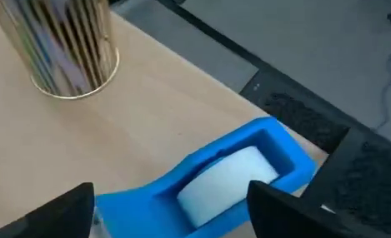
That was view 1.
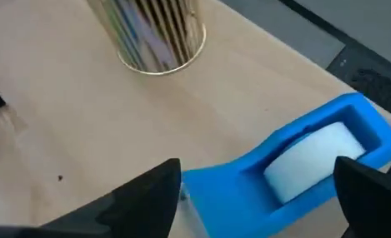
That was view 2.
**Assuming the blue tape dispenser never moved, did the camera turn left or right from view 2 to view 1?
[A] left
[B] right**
B

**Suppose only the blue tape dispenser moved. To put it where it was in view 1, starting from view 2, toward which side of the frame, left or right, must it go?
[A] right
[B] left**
B

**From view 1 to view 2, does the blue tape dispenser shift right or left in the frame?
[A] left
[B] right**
B

